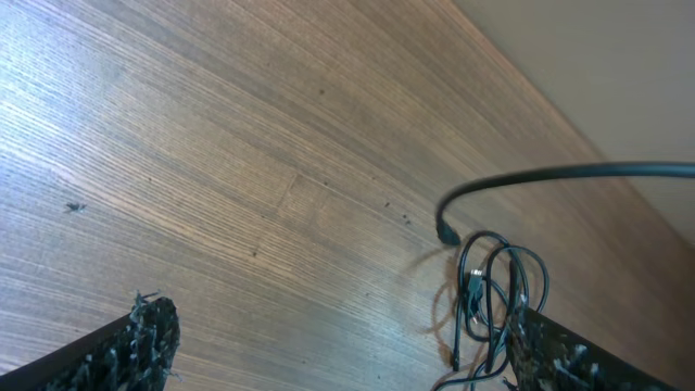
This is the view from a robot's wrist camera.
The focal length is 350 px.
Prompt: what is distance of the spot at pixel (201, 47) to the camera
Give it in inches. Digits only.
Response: 11.8

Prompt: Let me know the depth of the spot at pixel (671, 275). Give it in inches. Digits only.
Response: 26.2

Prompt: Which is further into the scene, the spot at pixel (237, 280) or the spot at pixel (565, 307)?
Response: spot at pixel (565, 307)

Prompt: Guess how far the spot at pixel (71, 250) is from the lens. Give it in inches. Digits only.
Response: 10.2

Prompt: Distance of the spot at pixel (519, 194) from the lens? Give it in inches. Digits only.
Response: 18.7

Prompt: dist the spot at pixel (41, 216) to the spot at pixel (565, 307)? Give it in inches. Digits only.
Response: 24.7

